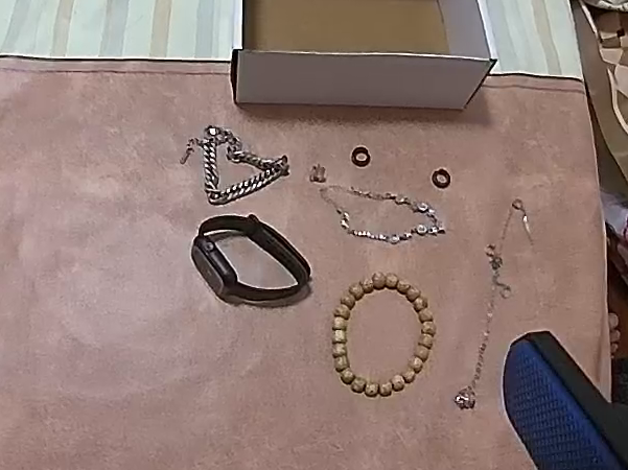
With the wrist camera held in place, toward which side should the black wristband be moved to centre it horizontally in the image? right
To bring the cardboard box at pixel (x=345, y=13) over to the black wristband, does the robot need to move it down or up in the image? down
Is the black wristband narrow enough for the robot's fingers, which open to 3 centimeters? no
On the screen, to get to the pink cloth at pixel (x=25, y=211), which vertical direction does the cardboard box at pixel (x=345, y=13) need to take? down
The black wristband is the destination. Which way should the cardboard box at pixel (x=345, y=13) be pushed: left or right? left
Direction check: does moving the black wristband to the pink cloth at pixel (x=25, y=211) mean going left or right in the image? left
